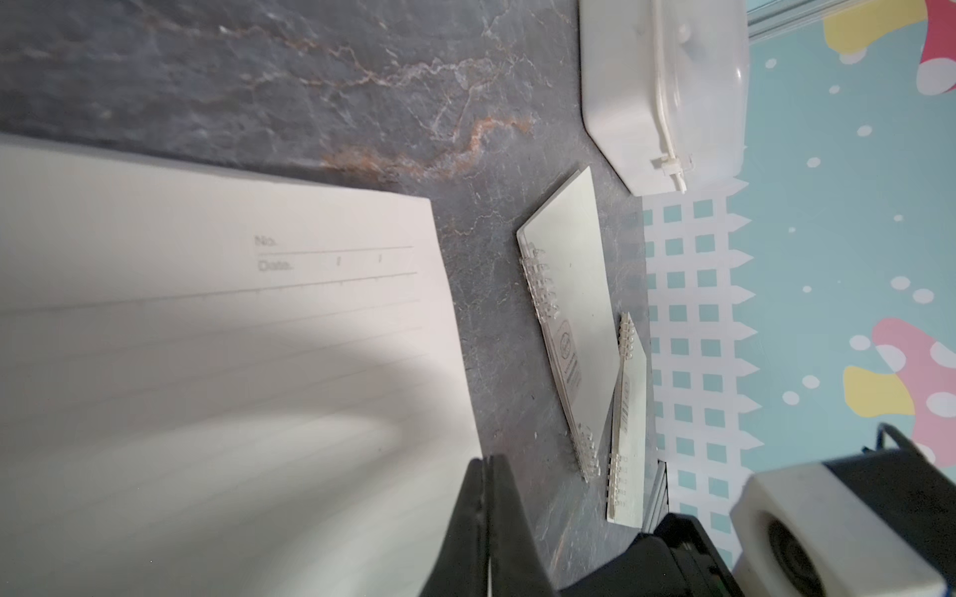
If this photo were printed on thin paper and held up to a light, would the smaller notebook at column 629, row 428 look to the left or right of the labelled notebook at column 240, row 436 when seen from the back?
left
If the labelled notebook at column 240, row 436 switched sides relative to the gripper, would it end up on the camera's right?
yes
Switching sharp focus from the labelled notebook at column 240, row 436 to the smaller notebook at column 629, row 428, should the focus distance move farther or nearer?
farther
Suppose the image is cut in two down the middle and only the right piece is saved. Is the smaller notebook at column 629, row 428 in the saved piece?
yes
